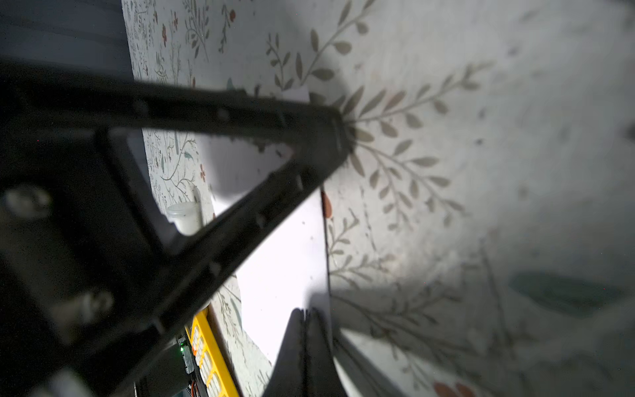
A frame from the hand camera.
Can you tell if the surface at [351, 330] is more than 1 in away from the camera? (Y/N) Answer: Y
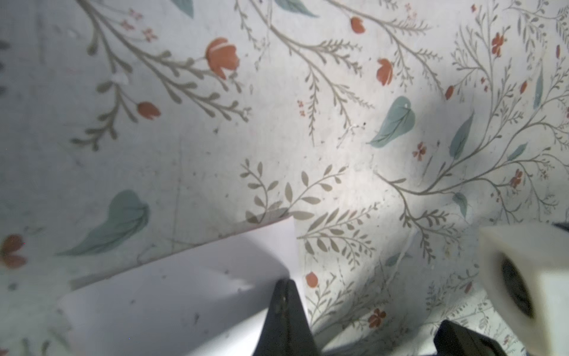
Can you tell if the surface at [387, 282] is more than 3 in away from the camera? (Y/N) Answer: Y
